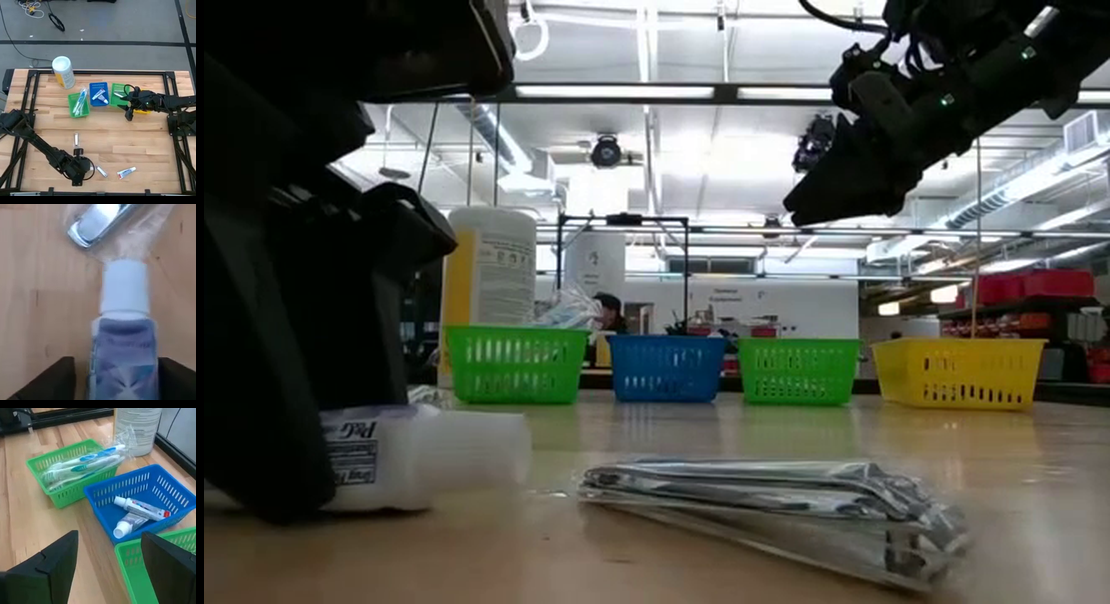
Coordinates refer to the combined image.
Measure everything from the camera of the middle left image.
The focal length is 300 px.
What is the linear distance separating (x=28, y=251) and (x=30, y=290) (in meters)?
0.02

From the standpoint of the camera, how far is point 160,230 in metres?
0.12

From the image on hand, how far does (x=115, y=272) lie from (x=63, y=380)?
4.1cm

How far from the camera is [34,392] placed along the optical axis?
75 mm

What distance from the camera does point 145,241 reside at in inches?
4.82

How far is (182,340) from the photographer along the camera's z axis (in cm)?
11.5

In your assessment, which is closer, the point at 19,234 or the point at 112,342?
the point at 112,342

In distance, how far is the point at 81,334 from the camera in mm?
112

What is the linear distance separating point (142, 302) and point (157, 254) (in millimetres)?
32

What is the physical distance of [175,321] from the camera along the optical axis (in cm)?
11.7

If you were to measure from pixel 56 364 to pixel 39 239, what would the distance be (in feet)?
0.17

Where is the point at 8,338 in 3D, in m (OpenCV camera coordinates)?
(-0.034, 0.014, 0.109)

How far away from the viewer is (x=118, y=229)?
0.395 ft

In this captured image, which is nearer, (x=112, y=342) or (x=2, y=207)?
(x=112, y=342)

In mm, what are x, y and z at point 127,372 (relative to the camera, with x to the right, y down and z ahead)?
(9, 22, 91)

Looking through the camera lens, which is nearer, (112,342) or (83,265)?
(112,342)

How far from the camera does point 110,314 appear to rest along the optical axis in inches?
3.83
